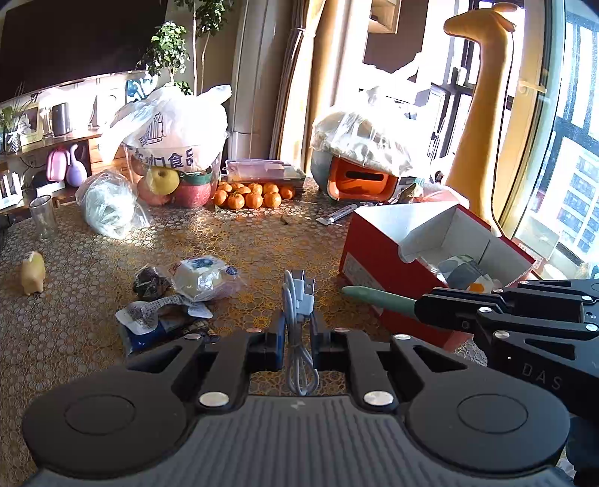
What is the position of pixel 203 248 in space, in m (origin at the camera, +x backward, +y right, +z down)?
(-0.445, -0.154, 0.000)

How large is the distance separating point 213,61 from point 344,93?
853 millimetres

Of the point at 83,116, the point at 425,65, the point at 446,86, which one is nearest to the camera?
the point at 83,116

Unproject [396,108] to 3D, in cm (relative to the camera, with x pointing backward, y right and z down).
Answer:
(-53.3, 21.8, -30.7)

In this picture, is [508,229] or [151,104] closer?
[151,104]

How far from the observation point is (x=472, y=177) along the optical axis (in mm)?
686

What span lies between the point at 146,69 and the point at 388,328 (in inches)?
69.59

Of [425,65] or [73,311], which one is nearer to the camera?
[73,311]

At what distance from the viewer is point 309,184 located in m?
0.753

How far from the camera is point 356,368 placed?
0.237 feet

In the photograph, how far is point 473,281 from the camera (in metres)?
0.393

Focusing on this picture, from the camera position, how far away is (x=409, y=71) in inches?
18.36

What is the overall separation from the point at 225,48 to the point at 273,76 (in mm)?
400

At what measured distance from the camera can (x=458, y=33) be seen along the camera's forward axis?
557mm

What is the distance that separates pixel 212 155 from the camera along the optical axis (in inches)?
19.82

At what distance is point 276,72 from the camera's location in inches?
56.00

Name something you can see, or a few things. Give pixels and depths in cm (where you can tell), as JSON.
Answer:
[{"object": "red cardboard box", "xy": [378, 255], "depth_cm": 34.8}, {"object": "coiled white USB cable", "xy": [298, 300]}, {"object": "glass", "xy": [43, 217]}]

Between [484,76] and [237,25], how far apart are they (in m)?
1.484
